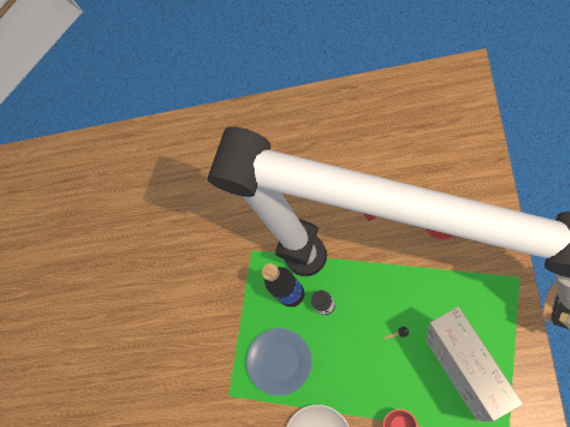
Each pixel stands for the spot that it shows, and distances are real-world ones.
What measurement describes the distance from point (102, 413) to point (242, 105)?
79.0 centimetres

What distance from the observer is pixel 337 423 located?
4.362 ft

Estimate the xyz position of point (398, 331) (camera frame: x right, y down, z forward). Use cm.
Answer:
(23.7, 24.8, 137.0)

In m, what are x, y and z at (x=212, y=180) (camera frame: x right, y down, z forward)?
(-0.101, -0.046, 0.923)

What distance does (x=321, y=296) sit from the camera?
133.0 centimetres

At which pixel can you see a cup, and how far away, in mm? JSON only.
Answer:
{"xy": [400, 426], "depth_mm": 1312}

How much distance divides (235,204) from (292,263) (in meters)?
0.21

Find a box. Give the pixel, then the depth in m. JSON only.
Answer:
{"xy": [471, 366], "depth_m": 1.056}

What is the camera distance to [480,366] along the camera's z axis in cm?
105.4

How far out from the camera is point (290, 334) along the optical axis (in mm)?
1396

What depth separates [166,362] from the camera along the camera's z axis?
144.6 cm

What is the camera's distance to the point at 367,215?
144.9cm

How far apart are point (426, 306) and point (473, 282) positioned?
108mm

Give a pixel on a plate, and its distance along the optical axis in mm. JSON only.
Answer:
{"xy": [279, 362], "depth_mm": 1395}

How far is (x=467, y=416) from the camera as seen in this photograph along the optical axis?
129.9cm

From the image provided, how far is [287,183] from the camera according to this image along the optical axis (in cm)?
91.3
